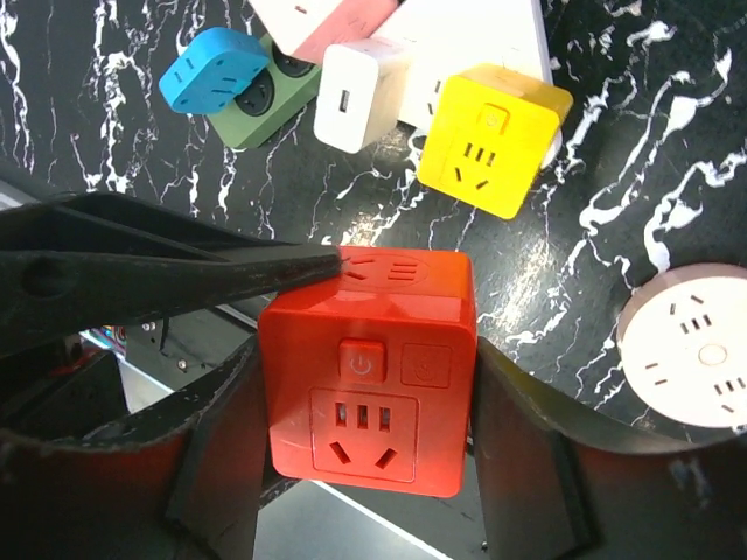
If the yellow cube located at [498, 116] and the red cube plug swapped places, which one would move leftward in the picture, the yellow cube located at [498, 116] or the red cube plug?
the yellow cube
Sliding the camera sideways to get the white adapter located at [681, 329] out of the shot quickest, which way should it move, right or left?
left
Reading this photo left to right like a line of text, which comes first, the red cube plug or the white adapter?
the red cube plug
Which side of the frame should the arm head for if it wants to touch the yellow cube located at [498, 116]: left or right?
right
If a function returns true when its first argument is nearer the camera, does `check(the yellow cube located at [498, 116], the red cube plug)` return true?
no
Tearing strips off a print of this image starting at its top, which of the red cube plug or the yellow cube located at [498, 116] is torn away first?
the yellow cube
